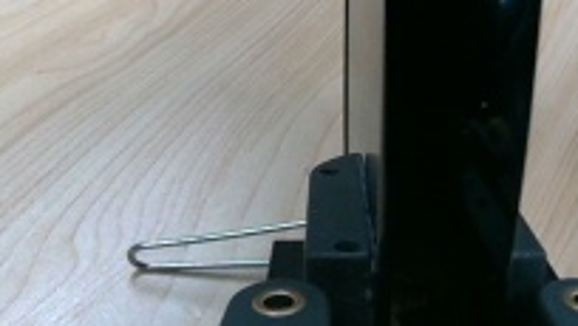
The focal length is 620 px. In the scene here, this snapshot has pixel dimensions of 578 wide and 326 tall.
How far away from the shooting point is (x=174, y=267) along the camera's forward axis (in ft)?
0.706

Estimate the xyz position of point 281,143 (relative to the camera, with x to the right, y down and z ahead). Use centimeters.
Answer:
(-0.2, -0.8, 26.7)

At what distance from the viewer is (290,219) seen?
0.779 feet

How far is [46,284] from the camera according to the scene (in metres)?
0.205

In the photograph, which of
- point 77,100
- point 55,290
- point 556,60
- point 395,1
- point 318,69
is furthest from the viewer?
point 556,60

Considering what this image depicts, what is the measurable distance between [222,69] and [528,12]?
0.242 metres

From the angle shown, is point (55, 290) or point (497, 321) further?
point (55, 290)

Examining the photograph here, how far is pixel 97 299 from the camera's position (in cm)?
20.3

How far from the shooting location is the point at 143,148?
25.4 cm

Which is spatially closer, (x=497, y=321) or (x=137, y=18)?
(x=497, y=321)

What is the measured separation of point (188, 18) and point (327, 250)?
25.8 centimetres

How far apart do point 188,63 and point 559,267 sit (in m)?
0.187

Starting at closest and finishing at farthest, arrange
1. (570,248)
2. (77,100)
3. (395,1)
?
(395,1) → (570,248) → (77,100)

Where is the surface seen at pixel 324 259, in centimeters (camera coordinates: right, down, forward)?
(0.5, 1.3, 8.2)

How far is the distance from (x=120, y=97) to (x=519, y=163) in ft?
0.750

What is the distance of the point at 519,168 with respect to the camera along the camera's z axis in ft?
0.220

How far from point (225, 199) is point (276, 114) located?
0.183 ft

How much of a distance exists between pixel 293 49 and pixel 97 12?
0.094 metres

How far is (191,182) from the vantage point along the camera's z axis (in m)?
0.244

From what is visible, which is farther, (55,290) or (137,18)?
(137,18)

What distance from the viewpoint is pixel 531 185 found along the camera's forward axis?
0.887 feet

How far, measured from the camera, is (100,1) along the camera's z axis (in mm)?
321

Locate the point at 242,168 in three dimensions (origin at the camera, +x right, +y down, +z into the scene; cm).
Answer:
(-1.8, 0.3, 25.3)
